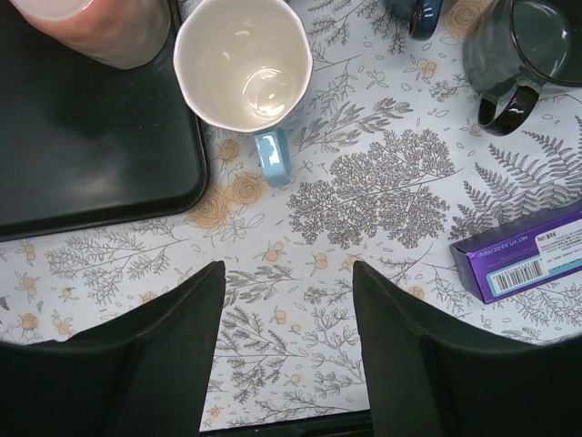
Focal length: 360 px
[request] In a per-half count of items, which half's total, right or left, does the dark translucent mug not add to?
[reply] left
[request] Is the gripper's horizontal pixel coordinate smaller or larger than the dark translucent mug's, when x is measured from the right edge of the camera image?
[reply] larger
[request] Panning which way, left or right, would be sensible if you want the purple barcoded box at 536,255 centred in the shot?
[reply] right
[request] Which half of the picture would contain the purple barcoded box at 536,255, left or right, after a flip that keeps the left and right edges where they are?
[reply] right
